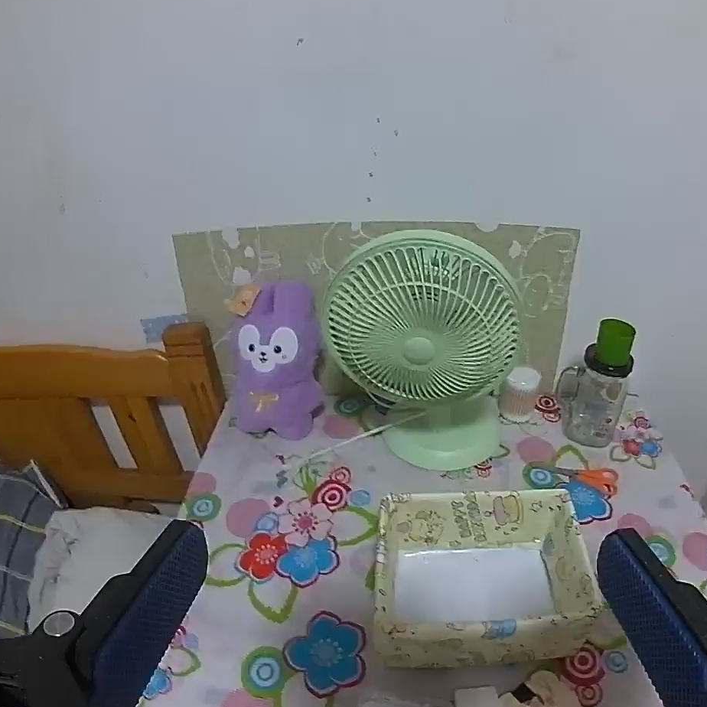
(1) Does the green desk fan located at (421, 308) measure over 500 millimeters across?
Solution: No.
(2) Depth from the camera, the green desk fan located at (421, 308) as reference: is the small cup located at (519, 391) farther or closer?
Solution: Farther.
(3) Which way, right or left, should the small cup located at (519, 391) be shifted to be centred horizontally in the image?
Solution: Left.
